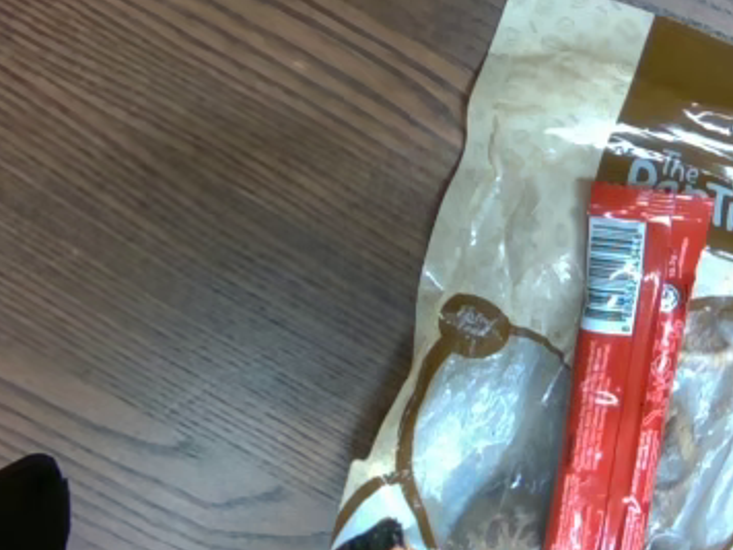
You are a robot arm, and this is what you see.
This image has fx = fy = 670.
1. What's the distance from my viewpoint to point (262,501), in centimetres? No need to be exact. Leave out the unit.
26
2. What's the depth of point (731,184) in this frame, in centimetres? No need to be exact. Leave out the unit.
19
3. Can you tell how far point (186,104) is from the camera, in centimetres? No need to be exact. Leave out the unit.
22
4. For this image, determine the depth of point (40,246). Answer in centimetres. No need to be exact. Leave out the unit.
24
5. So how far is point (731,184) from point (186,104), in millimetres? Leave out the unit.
171
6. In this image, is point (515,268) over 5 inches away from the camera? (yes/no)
Yes.
